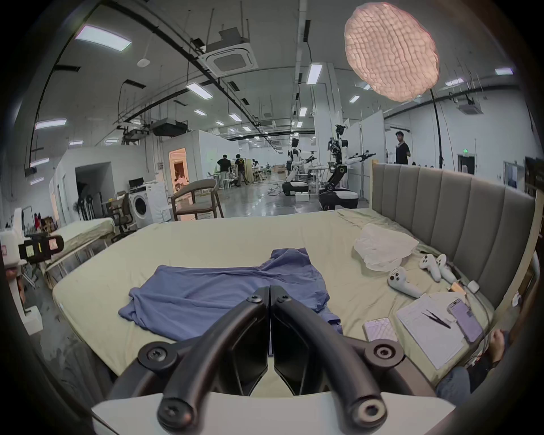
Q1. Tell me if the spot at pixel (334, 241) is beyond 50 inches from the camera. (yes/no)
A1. No

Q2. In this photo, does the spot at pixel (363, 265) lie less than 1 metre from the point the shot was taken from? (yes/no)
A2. Yes

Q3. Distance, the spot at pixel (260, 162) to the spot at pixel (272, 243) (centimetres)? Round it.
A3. Close to 748 centimetres.

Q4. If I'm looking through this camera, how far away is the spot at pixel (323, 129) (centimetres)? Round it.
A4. I'd estimate 537 centimetres.

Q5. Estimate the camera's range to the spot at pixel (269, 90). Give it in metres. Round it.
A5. Somewhere near 6.24 metres.

